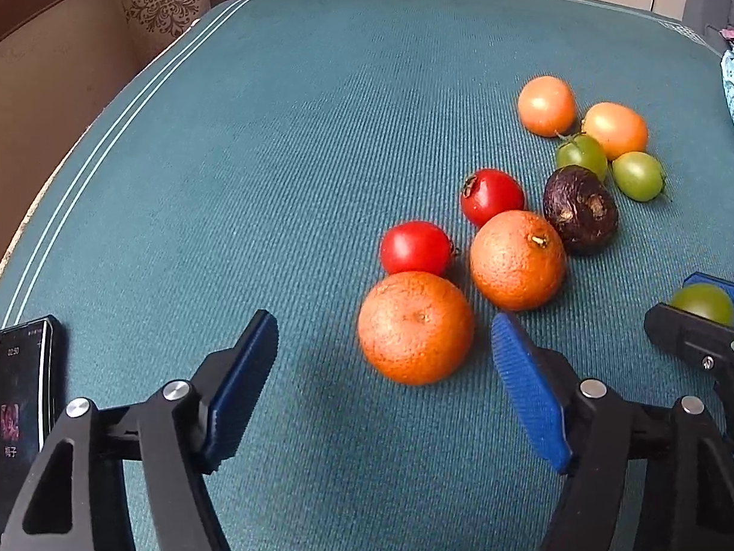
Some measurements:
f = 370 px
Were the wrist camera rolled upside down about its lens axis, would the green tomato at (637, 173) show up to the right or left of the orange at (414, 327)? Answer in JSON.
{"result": "left"}
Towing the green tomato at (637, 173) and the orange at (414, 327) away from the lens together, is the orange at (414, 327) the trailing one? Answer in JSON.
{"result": "yes"}
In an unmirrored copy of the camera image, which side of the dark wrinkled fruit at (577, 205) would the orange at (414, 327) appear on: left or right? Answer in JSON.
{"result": "left"}
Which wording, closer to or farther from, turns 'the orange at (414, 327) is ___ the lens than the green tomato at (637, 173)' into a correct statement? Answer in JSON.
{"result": "closer to"}
